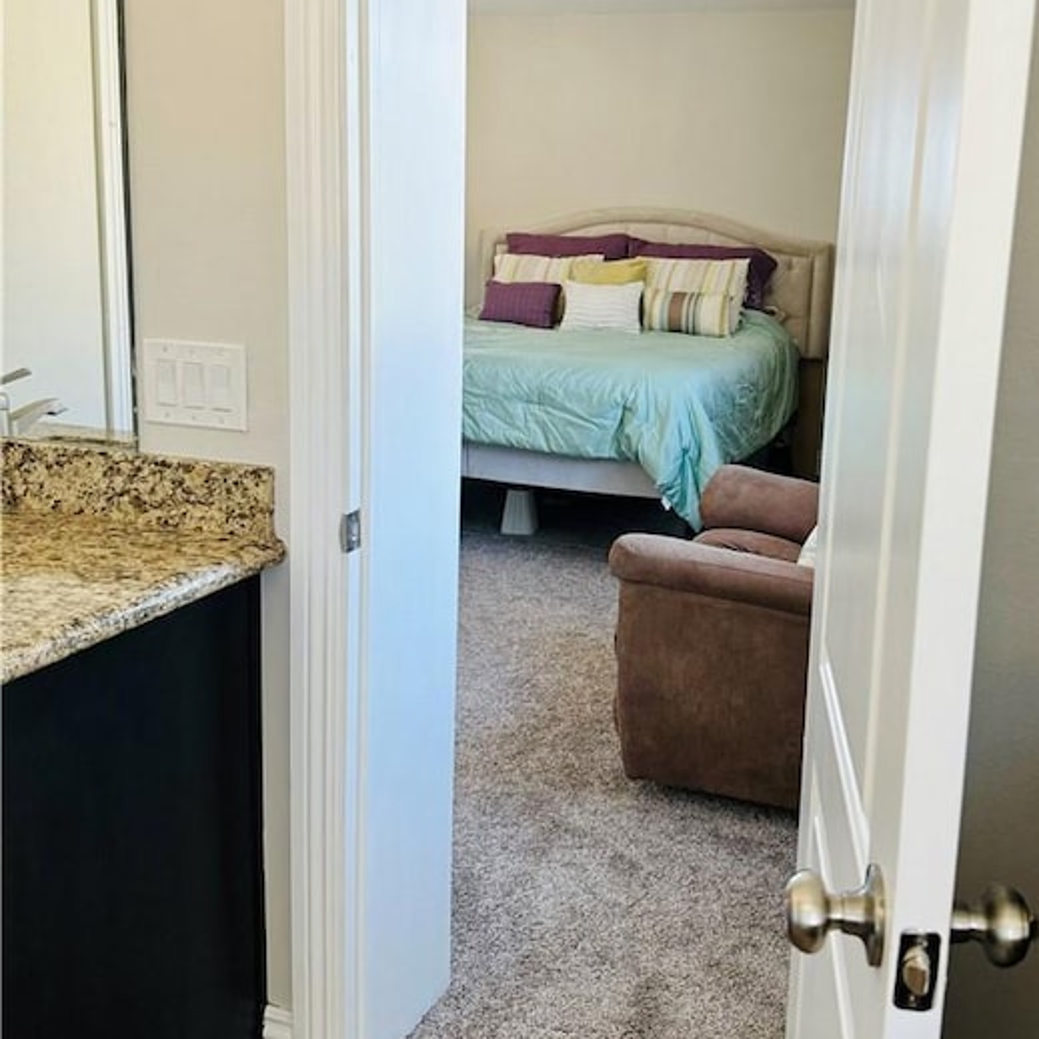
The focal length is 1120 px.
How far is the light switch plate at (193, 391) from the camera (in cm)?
164.5
